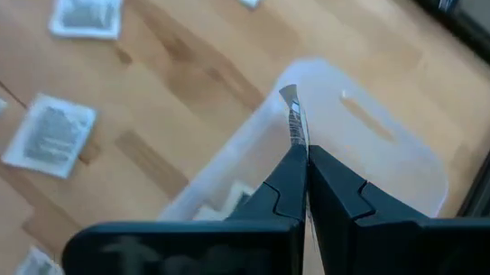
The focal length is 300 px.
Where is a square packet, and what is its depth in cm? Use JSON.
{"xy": [48, 142], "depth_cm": 22.9}
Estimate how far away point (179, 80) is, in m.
0.266
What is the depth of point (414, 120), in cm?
30.2
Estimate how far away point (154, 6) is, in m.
0.282
